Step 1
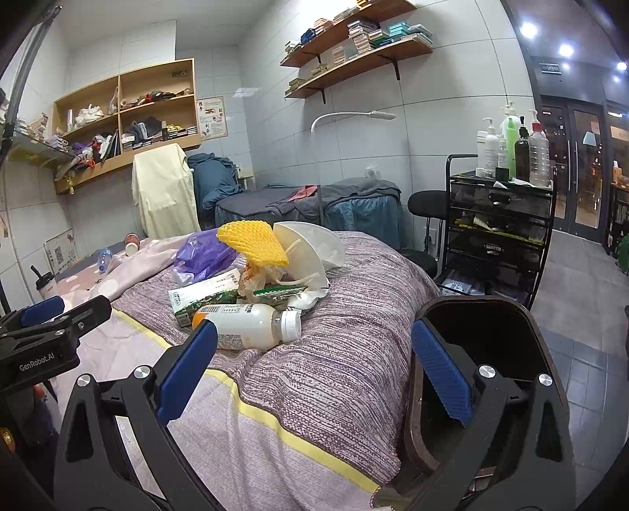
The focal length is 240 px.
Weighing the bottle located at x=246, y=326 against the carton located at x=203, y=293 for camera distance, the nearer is the bottle.
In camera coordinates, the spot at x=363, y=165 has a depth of 59 inches.
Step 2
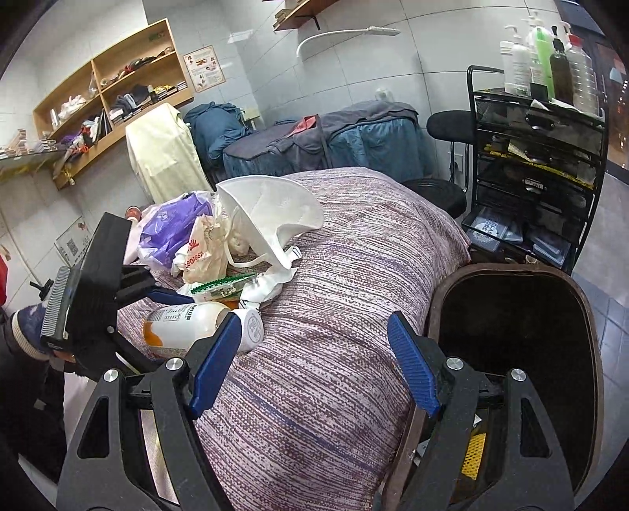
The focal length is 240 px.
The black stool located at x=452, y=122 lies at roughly 28 inches from the camera.
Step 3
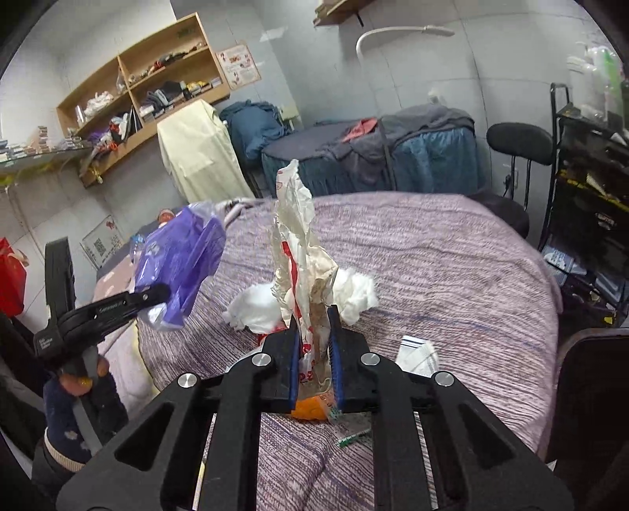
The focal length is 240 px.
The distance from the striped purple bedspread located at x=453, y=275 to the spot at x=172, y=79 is 88 inches.
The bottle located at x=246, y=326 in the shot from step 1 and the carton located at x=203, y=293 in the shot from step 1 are 4 inches apart.
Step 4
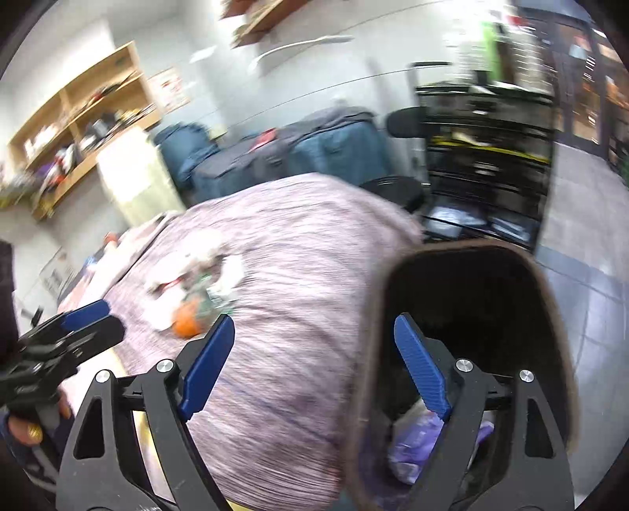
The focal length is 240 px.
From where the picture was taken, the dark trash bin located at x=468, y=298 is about 11 inches away.
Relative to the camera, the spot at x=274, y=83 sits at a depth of 58 inches.
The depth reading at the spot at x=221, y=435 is 5 inches.
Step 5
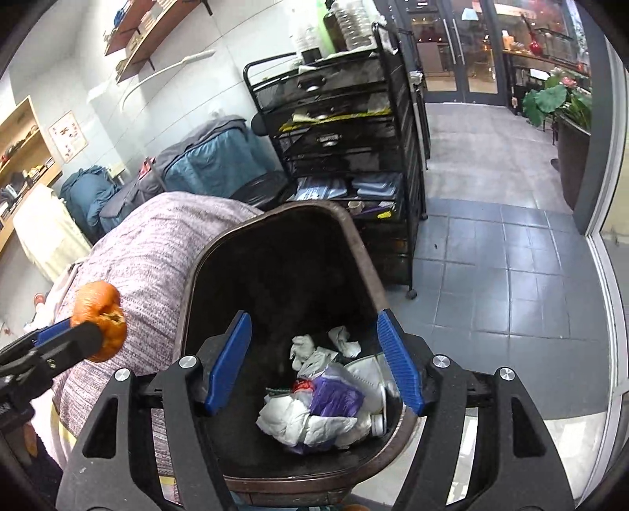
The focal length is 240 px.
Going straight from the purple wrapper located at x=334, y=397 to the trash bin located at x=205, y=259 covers 10 inches.
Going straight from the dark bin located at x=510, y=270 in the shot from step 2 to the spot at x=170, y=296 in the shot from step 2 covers 15 inches.
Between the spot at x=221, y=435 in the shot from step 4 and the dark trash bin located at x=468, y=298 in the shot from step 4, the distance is 13 inches.
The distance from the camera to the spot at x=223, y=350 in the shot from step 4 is 4 inches.
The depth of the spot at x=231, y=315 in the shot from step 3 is 11 inches.
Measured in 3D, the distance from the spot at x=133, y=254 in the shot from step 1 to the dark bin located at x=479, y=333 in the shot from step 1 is 49 inches.
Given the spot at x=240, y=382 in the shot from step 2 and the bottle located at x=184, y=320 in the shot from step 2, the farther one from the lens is the bottle located at x=184, y=320 in the shot from step 2.
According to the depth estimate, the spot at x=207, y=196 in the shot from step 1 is 86 inches from the camera.
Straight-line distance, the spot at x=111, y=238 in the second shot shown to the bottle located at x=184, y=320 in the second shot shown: 4 inches.
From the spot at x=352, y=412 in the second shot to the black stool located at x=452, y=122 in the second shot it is 38 inches.
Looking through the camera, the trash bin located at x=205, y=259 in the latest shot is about 12 inches away.
